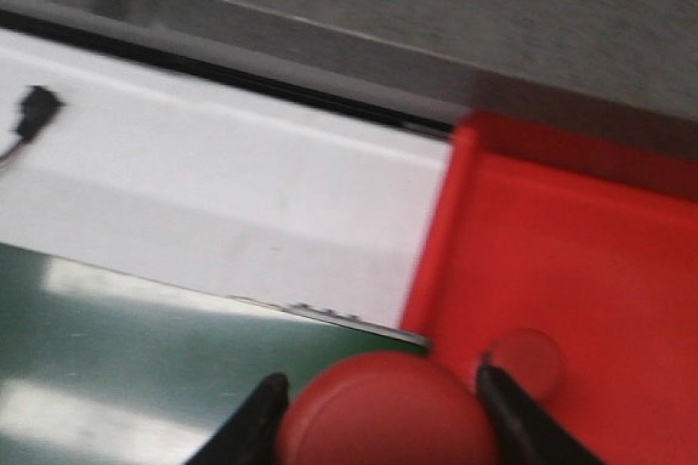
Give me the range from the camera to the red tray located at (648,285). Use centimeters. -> I'd say 41.0 centimeters.
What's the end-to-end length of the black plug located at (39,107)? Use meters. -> It comes to about 0.037 meters.
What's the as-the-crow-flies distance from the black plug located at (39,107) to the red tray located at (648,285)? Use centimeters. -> I get 44.0 centimeters.
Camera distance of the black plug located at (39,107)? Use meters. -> It's 0.423 meters away.
